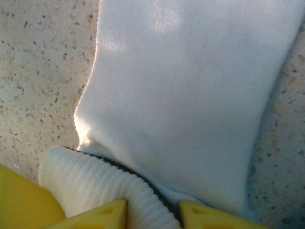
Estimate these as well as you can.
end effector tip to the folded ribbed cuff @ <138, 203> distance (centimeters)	1
